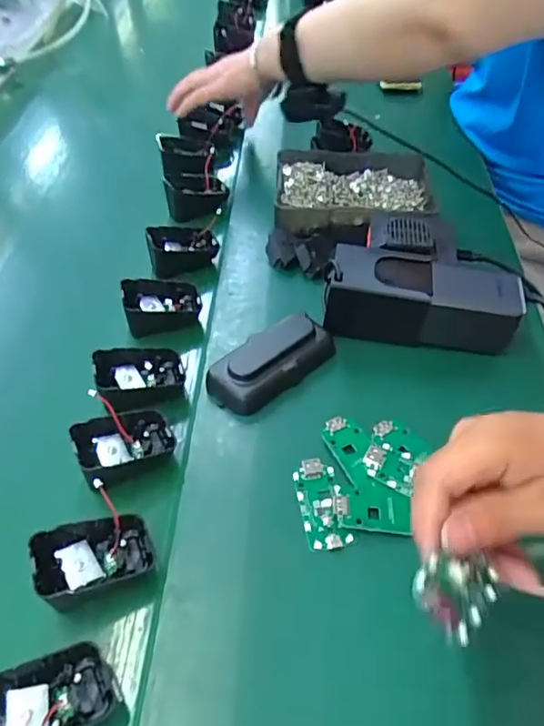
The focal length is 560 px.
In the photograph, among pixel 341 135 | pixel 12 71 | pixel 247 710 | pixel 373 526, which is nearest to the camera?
pixel 247 710

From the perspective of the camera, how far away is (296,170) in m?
0.61

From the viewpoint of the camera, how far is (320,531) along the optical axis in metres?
0.37

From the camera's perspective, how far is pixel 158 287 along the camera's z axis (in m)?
0.51

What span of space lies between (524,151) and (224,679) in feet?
2.15

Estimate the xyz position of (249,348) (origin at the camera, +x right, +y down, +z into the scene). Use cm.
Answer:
(-1.8, -1.1, 44.7)

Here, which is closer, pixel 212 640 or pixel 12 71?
pixel 212 640

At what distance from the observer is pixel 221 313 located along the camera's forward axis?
1.664 ft

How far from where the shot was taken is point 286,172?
602mm

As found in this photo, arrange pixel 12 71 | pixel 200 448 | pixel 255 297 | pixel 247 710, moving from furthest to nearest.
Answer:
1. pixel 12 71
2. pixel 255 297
3. pixel 200 448
4. pixel 247 710

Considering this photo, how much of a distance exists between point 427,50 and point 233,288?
0.988 ft

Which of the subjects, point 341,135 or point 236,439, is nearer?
point 236,439

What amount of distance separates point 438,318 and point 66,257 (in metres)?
0.80

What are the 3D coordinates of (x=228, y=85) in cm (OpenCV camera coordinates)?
(-5.1, -32.5, 65.7)

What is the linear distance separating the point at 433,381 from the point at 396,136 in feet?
1.01

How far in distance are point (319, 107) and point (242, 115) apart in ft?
0.45

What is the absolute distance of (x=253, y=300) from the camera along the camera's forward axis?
519 millimetres

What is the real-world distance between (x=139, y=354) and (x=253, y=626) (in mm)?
226

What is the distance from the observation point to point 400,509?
0.37 m

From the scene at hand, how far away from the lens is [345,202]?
606 mm

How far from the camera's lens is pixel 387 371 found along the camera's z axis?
18.52 inches

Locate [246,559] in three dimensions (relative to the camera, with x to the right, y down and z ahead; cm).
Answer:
(-1.6, 12.5, 35.7)

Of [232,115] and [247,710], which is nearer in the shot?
[247,710]
